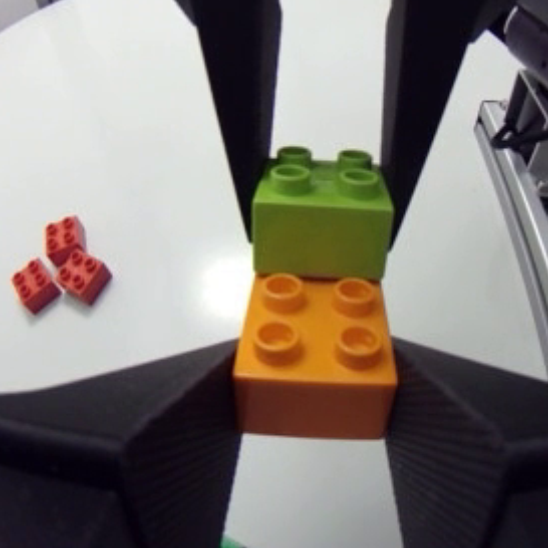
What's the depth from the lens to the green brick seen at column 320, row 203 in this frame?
99 mm
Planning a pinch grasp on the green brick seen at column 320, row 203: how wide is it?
31 mm
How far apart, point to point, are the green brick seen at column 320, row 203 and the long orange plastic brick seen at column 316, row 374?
37 mm
